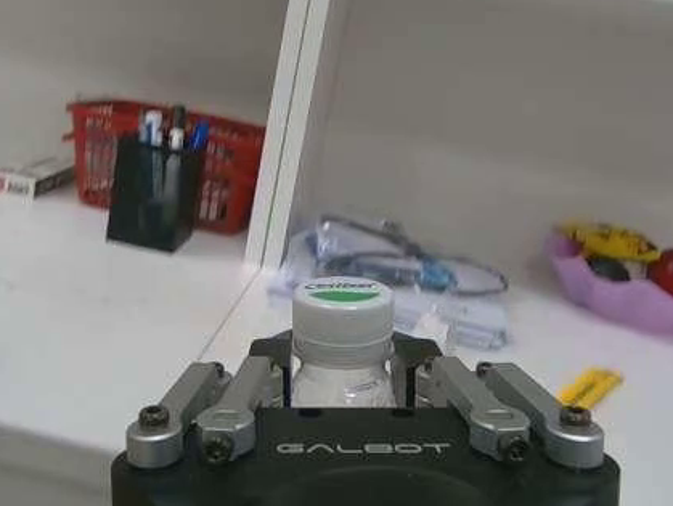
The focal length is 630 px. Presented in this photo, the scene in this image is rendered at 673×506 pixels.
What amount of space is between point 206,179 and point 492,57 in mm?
401

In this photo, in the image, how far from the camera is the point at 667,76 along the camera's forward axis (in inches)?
31.19

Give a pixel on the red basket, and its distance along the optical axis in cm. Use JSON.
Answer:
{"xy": [224, 163], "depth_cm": 68.5}

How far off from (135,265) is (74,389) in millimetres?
220

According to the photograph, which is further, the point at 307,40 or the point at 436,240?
the point at 436,240

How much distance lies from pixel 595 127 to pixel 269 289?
0.500 meters

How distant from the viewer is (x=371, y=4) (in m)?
0.799

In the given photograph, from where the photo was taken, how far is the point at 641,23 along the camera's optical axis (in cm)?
70.5

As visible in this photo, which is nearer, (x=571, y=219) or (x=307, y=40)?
(x=307, y=40)

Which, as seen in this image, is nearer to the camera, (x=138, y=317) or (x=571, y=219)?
(x=138, y=317)

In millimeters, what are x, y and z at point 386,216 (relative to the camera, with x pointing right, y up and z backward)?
(68, 52, -877)

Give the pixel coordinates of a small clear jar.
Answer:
(344, 330)

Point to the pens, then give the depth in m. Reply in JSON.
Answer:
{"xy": [174, 135], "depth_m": 0.652}

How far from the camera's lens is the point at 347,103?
0.838m

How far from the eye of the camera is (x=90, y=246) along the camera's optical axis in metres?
0.610

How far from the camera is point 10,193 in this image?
0.719 meters

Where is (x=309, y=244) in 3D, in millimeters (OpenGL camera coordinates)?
(-29, 9, -658)

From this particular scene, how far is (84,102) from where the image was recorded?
2.481 feet

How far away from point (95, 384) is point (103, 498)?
2.81 inches

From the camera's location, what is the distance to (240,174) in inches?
27.20
